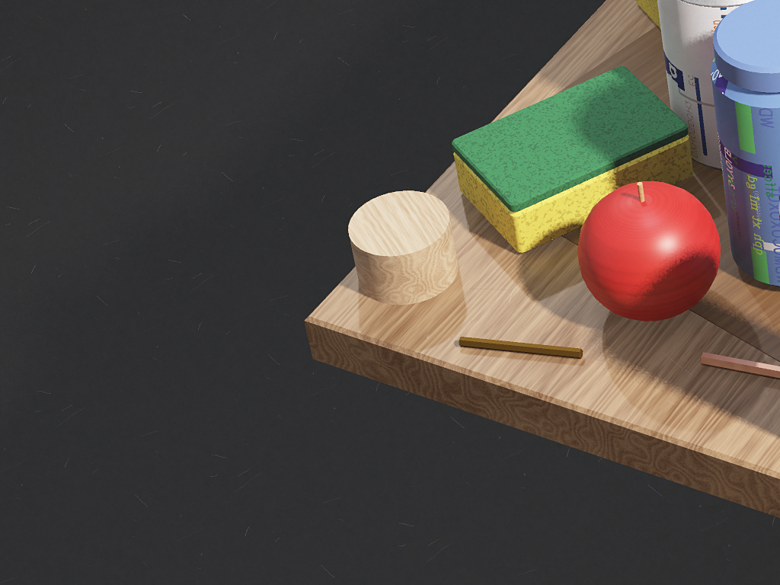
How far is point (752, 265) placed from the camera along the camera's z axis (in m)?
1.582

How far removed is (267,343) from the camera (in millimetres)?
2618

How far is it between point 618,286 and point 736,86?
0.360ft

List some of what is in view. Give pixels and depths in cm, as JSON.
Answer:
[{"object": "cylinder", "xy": [403, 247], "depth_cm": 160.6}]

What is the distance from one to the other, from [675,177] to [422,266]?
0.142m

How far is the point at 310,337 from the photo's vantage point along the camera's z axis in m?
1.634

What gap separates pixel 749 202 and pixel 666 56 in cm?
12.0

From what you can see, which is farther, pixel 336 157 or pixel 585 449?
pixel 336 157

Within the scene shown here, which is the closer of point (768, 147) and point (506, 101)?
point (768, 147)

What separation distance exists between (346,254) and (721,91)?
1.180 meters

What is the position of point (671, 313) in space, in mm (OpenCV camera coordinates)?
(133, 10, 1562)

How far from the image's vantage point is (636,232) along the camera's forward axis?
1.544 metres

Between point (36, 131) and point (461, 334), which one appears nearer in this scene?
point (461, 334)

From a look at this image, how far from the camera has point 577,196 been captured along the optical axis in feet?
5.353

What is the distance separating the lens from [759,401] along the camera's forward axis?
5.021ft

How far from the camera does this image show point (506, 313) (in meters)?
1.606

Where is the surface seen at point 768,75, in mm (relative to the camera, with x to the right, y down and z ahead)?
(172, -99, 1501)

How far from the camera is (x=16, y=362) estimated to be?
104.27 inches
